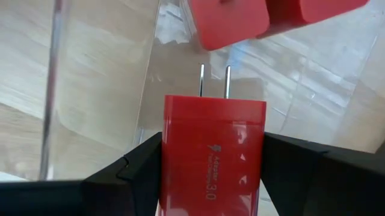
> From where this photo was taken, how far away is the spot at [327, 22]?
14.8 cm
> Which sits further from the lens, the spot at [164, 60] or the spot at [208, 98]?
the spot at [164, 60]
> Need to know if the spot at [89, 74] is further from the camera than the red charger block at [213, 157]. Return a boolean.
true
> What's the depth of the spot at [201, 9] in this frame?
7.7 cm
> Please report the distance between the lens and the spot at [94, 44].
12.6 cm
